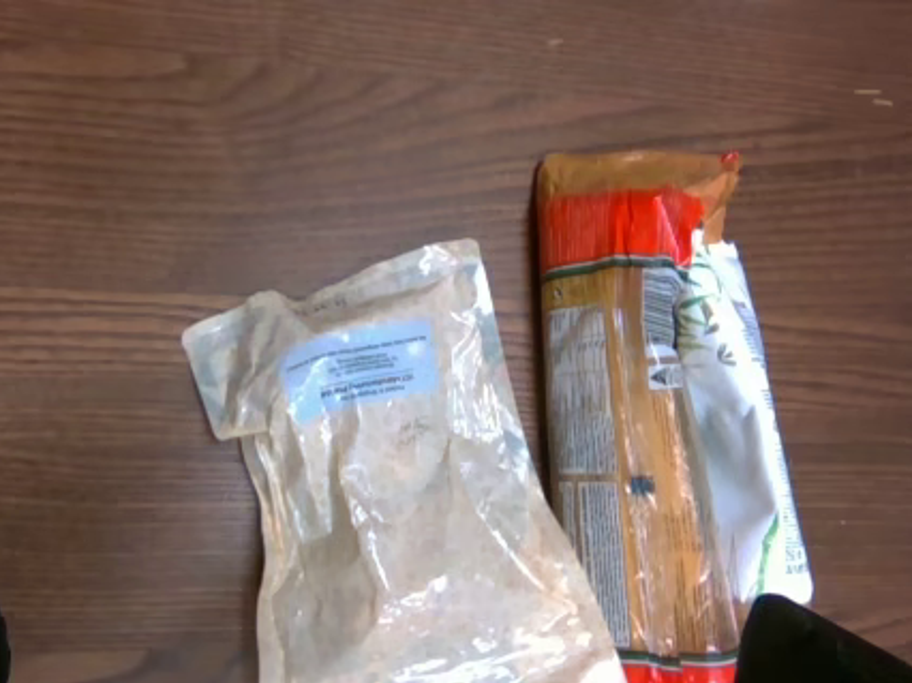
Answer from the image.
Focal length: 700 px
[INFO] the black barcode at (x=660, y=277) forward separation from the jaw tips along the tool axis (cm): 23.2
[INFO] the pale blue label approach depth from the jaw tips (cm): 21.1
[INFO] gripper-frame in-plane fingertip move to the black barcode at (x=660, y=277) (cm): 13.5 to the right, 2.1 down
